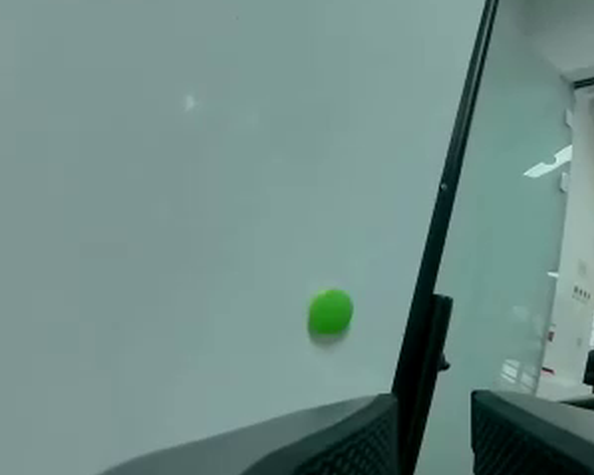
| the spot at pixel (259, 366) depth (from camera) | 18.4 centimetres. |
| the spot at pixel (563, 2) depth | 99.9 centimetres. |
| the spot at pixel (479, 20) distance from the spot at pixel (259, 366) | 40.0 centimetres. |
